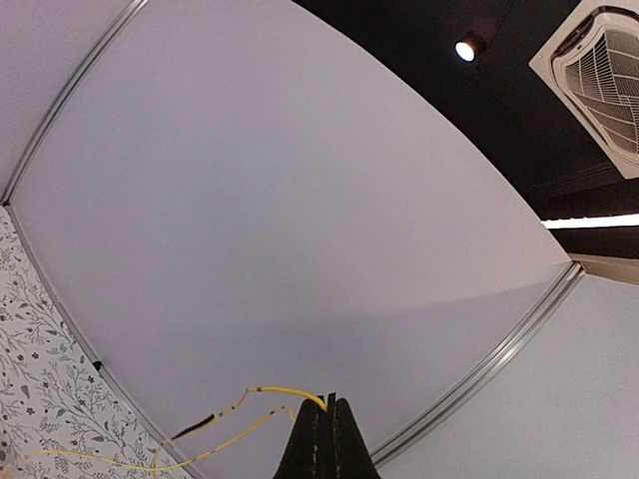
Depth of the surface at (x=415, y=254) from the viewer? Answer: Approx. 59.3 cm
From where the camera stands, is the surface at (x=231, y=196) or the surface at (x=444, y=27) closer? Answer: The surface at (x=231, y=196)
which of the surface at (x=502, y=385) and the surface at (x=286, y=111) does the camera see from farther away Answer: The surface at (x=286, y=111)
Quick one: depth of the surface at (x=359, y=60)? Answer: Approx. 60.5 cm
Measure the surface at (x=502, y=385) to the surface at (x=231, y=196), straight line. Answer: Approx. 61.3 cm
